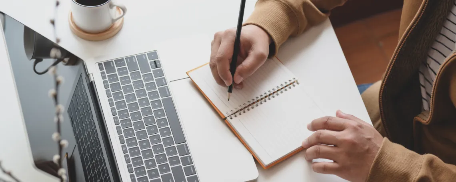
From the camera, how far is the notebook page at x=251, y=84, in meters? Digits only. 1.169
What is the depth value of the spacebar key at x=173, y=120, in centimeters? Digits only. 112.2
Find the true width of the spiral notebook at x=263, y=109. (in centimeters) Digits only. 15.7
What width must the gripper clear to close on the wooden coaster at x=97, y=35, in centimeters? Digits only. 9.4
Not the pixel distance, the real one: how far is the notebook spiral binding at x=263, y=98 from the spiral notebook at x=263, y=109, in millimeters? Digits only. 22
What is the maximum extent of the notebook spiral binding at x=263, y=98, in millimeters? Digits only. 149
